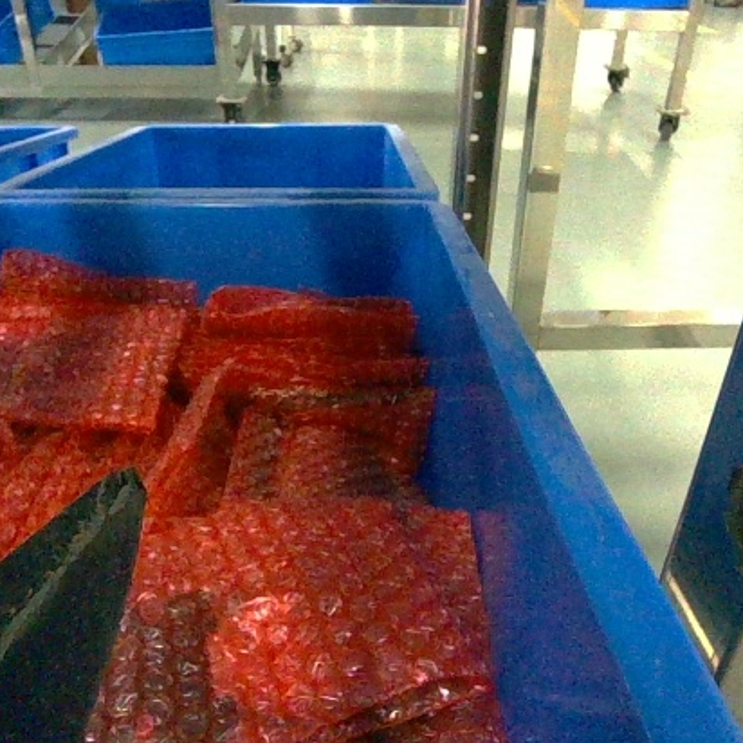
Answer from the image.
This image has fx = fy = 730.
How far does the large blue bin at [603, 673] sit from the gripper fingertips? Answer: I estimate 7.7cm.
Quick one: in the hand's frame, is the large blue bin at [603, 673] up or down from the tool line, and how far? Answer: You'd move 6.4cm down.
